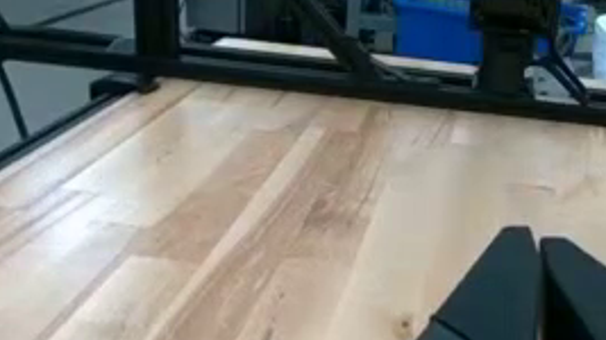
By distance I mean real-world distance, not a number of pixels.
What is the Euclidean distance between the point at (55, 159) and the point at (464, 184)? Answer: about 31.2 cm
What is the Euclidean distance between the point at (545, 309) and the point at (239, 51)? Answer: about 78.7 cm
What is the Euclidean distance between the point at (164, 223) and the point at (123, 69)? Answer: about 34.9 cm
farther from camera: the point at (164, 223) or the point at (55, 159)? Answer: the point at (55, 159)
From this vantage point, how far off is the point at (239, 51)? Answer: about 84.9 cm
